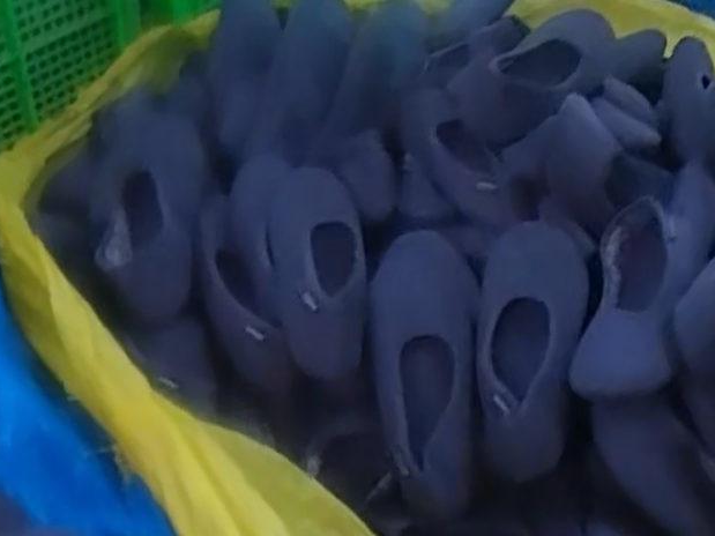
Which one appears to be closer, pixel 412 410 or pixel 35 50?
pixel 412 410

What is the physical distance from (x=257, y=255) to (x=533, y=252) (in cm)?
28.9

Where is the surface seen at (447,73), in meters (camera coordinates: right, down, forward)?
(0.116, -0.251, 1.173)

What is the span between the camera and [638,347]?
0.835 m

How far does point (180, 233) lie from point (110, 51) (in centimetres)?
32.2

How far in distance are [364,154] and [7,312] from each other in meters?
0.425

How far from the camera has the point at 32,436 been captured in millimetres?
792

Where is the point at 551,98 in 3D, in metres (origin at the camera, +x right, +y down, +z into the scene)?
(0.219, -0.191, 1.022)

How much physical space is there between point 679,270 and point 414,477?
1.082ft

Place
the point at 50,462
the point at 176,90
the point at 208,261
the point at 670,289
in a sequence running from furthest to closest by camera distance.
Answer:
the point at 176,90 → the point at 208,261 → the point at 670,289 → the point at 50,462

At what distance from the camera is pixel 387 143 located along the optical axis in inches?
43.43

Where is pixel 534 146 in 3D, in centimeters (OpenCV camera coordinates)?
(19.7, -13.6, 101.4)

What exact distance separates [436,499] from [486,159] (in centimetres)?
39.0

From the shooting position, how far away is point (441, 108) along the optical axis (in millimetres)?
1125

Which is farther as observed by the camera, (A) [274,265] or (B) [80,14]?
(B) [80,14]

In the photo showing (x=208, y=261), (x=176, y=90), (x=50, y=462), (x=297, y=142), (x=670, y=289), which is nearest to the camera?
(x=50, y=462)

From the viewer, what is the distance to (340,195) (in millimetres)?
975

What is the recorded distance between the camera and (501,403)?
2.867 feet

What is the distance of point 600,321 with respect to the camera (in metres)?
0.876

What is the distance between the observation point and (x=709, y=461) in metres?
0.843

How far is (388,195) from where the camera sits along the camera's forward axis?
1.063 metres

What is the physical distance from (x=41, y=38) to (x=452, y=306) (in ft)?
1.944

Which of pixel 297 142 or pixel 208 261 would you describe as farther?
pixel 297 142
